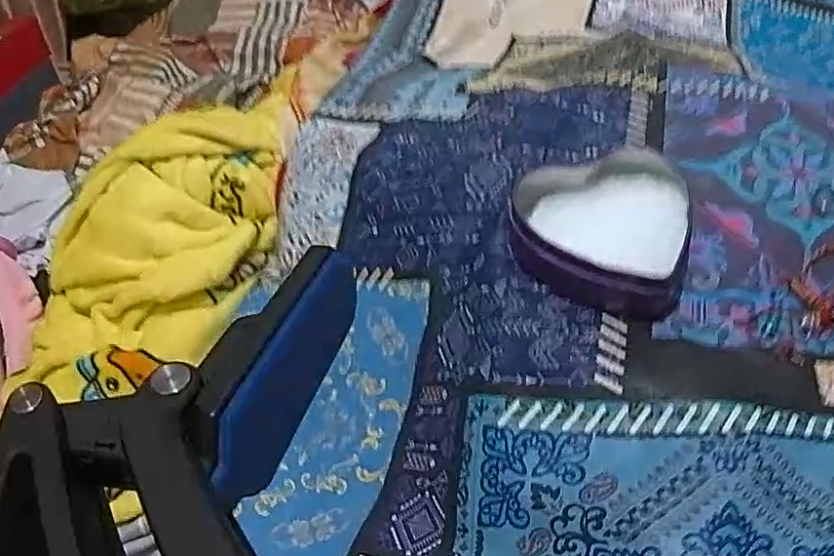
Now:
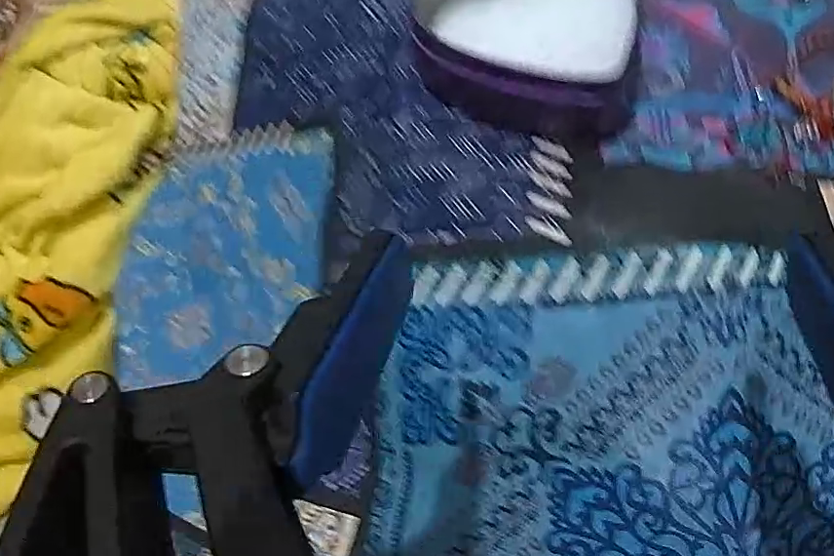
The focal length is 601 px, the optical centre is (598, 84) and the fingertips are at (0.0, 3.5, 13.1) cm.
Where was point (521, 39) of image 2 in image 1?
[597, 238]
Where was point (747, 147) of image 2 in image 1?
[762, 332]
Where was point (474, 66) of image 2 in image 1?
[560, 256]
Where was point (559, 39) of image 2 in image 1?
[627, 242]
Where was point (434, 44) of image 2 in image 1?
[528, 232]
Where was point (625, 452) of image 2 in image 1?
[650, 539]
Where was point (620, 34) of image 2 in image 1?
[673, 243]
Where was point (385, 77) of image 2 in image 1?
[482, 248]
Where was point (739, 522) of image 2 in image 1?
out of view
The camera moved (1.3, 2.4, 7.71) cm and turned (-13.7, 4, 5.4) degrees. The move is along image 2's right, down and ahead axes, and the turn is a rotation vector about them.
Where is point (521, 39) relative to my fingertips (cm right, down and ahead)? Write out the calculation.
Match in image 1: (597, 238)
Lens distortion: too large to triangulate
Depth: about 24.0 cm
Right of the camera = (x - centre x) * depth / focal length = (521 - 598) * 24.0 / 601 = -3.1 cm
Down from the camera = (y - centre y) * depth / focal length = (39 - 84) * 24.0 / 601 = -1.8 cm
Offset = (right, down, depth) - fingertips = (-3.1, -1.8, 24.0) - (0.0, 3.5, 13.1) = (-3.1, -5.3, 10.9) cm
Between the fingers? no
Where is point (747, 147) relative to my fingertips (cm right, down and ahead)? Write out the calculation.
Match in image 1: (762, 332)
Lens distortion: too large to triangulate
Depth: about 23.4 cm
Right of the camera: about 6.0 cm
Down from the camera: about 2.5 cm
Offset = (right, down, depth) - fingertips = (6.0, 2.5, 23.4) - (0.0, 3.5, 13.1) = (6.0, -1.0, 10.3) cm
Between the fingers? no
